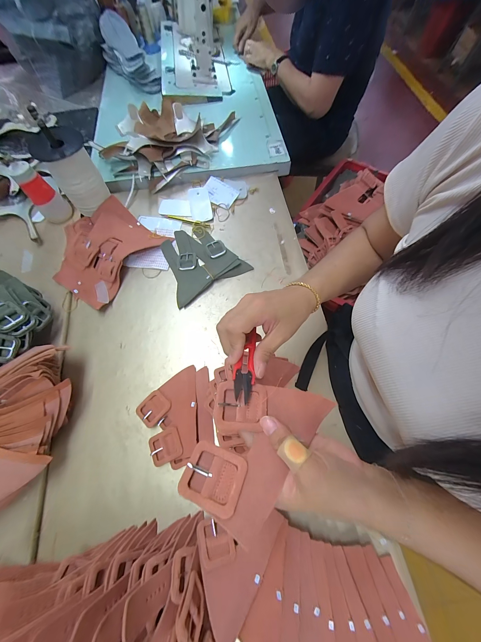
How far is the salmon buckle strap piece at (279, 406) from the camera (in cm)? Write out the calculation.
Edge pixels: (215, 399), (330, 411)
True size: about 12.0 cm
Apparent size = sqrt((330 - 215)^2 + (411 - 399)^2) = 116 px
Focal length: about 230 px
Distance from the camera = focal length * true size / apparent size = 230 * 12.0 / 116 = 23.8 cm
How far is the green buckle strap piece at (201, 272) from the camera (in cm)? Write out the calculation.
Edge pixels: (177, 307), (251, 265)
True size: about 19.2 cm
Apparent size = sqrt((251 - 177)^2 + (307 - 265)^2) = 85 px
Distance from the camera = focal length * true size / apparent size = 230 * 19.2 / 85 = 52.0 cm
